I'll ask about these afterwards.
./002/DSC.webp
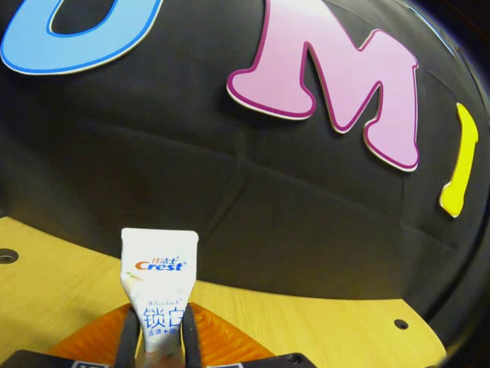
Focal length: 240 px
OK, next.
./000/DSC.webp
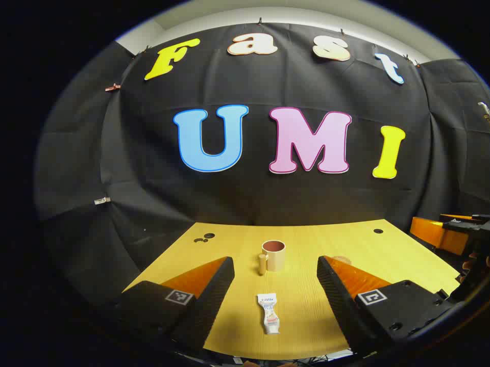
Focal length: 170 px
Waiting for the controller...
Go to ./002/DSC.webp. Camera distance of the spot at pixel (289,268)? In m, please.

0.364

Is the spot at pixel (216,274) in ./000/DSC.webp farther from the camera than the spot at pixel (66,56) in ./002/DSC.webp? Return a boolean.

False

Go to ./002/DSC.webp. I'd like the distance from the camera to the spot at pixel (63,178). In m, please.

0.280

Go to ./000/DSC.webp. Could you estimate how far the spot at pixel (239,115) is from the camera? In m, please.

0.609

